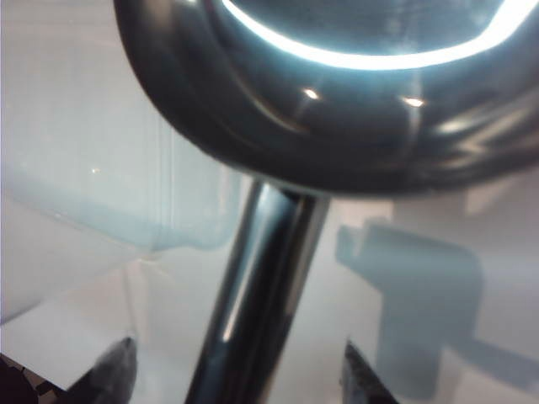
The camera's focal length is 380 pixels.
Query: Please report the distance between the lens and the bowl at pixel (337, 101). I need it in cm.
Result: The distance from the camera to the bowl at pixel (337, 101) is 12 cm.
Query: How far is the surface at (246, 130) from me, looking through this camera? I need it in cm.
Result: Along the camera's viewing axis, the surface at (246, 130) is 14 cm out.
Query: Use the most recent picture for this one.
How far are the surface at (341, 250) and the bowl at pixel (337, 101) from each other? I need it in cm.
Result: The Euclidean distance from the surface at (341, 250) to the bowl at pixel (337, 101) measures 5 cm.
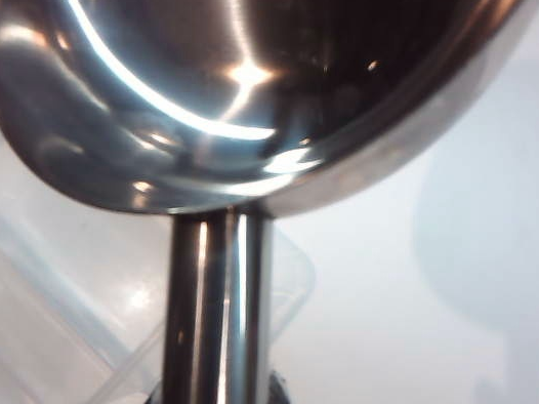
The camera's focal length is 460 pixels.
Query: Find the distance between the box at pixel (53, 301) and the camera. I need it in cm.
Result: From the lens, the box at pixel (53, 301) is about 37 cm away.
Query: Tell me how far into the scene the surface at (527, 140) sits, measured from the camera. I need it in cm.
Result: From the viewpoint of this photo, the surface at (527, 140) is 34 cm away.
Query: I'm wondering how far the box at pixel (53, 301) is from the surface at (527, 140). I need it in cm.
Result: As the crow flies, the surface at (527, 140) to the box at pixel (53, 301) is 38 cm.
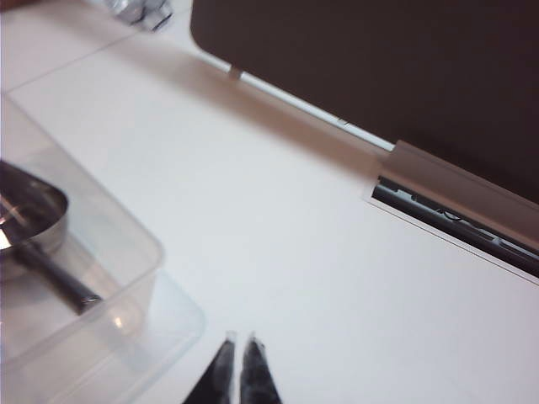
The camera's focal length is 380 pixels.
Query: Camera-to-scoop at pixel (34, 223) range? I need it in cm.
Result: The camera depth at the scoop at pixel (34, 223) is 36 cm.
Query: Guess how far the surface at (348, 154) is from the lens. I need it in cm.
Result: The distance between the lens and the surface at (348, 154) is 64 cm.
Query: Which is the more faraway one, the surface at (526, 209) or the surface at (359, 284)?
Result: Between the surface at (526, 209) and the surface at (359, 284), the one lying at greater depth is the surface at (526, 209).
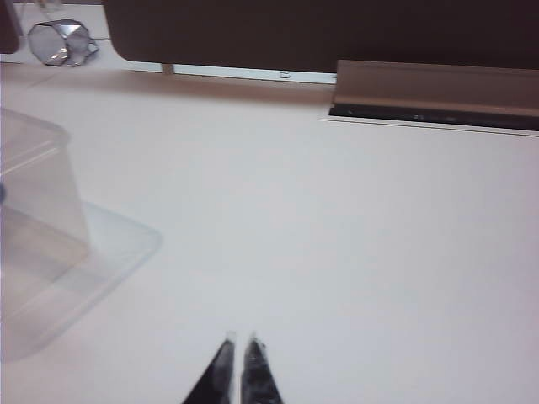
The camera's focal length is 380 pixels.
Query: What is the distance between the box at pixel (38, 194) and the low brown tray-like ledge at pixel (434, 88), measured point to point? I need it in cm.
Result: The 3D distance between the box at pixel (38, 194) and the low brown tray-like ledge at pixel (434, 88) comes to 53 cm.
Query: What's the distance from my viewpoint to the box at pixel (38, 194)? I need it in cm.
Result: The camera's distance to the box at pixel (38, 194) comes out to 26 cm.
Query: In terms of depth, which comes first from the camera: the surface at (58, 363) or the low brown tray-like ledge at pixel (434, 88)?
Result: Of the surface at (58, 363) and the low brown tray-like ledge at pixel (434, 88), the camera is closer to the surface at (58, 363).
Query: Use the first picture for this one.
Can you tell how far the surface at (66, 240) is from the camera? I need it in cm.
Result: The range from the camera to the surface at (66, 240) is 24 cm.
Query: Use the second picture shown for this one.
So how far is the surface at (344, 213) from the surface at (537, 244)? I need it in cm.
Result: The distance from the surface at (344, 213) to the surface at (537, 244) is 13 cm.
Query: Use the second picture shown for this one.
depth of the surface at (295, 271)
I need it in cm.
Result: The surface at (295, 271) lies at roughly 35 cm from the camera.
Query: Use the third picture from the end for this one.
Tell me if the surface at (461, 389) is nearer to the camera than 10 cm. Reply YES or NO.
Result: NO.
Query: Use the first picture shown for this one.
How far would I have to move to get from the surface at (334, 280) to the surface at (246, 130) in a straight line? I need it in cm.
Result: Going straight from the surface at (334, 280) to the surface at (246, 130) covers 6 cm.
